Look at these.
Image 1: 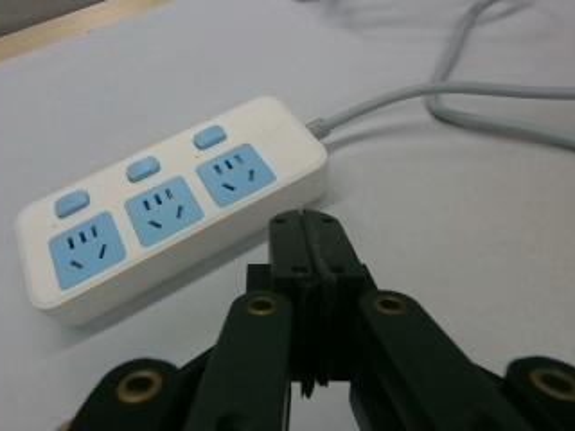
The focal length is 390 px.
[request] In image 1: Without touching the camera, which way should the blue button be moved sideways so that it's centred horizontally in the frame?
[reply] right
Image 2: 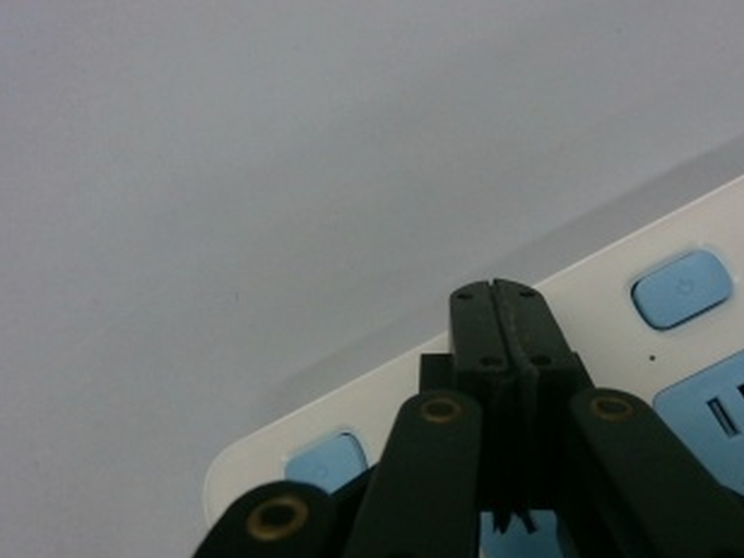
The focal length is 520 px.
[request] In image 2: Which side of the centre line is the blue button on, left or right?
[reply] right
